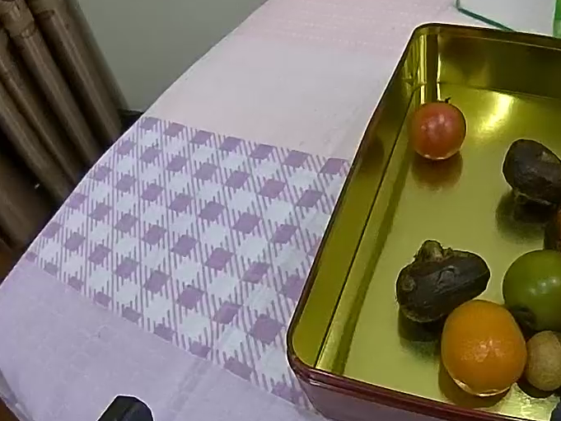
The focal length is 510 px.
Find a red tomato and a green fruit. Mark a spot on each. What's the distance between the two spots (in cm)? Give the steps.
Red tomato: at (438, 123), depth ≈ 26.8 cm
Green fruit: at (539, 280), depth ≈ 20.2 cm
Offset across the image ≈ 8.8 cm
Depth offset = 26.8 − 20.2 = 6.6 cm
Distance = √(offset across the image² + depth offset²) = √(8.8² + 6.6²) = 11.0 cm
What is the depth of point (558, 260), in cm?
20.3
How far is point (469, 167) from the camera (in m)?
0.28
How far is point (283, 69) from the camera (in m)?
0.36
